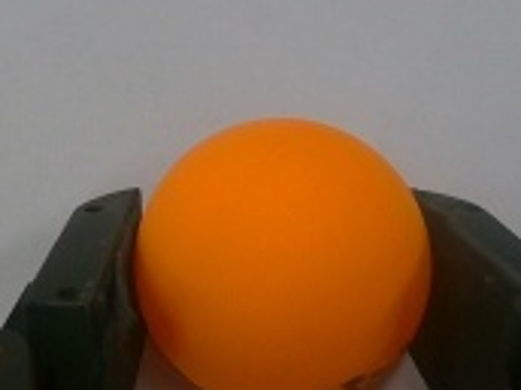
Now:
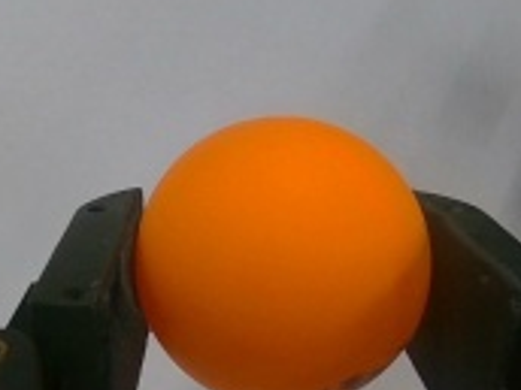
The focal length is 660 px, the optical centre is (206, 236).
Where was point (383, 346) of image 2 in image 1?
on the gripper
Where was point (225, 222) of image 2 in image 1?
moved
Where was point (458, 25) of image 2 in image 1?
out of view
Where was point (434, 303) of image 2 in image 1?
on the gripper
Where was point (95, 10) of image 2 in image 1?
[84, 146]
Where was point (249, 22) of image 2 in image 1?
[445, 118]
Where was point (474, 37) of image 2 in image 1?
out of view
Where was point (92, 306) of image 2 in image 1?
on the gripper
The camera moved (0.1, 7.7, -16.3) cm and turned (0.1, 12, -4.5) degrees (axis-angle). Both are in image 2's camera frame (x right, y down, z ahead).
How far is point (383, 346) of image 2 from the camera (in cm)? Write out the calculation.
In image 1: it moves with the camera, so can't triangulate
Depth by eye ≈ 8.9 cm
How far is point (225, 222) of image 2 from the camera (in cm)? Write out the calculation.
In image 1: it moved, so can't triangulate
Depth by eye ≈ 8.6 cm
